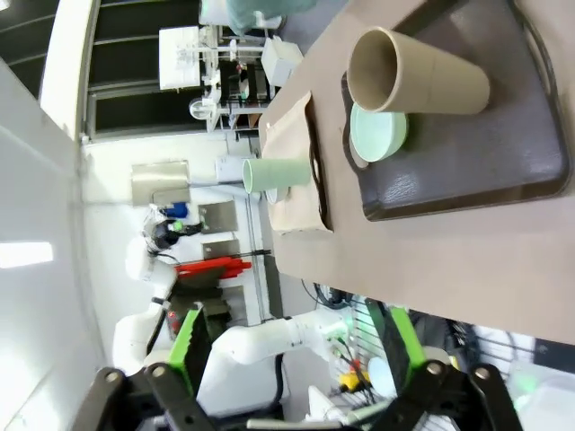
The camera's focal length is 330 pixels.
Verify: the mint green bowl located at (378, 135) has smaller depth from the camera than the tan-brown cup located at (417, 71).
no

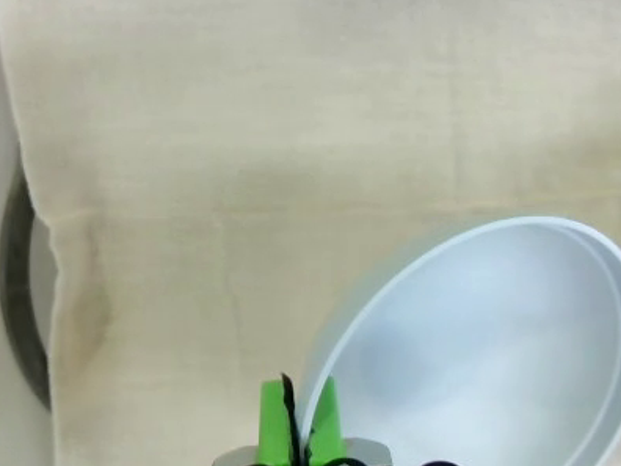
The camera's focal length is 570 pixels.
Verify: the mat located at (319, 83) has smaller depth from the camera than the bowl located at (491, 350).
no

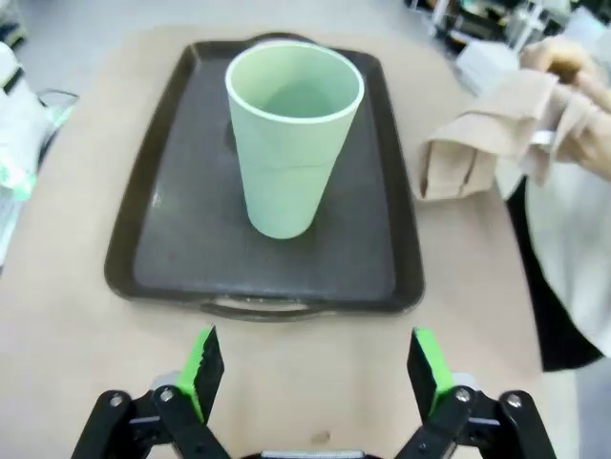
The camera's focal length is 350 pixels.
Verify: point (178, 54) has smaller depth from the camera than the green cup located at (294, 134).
no

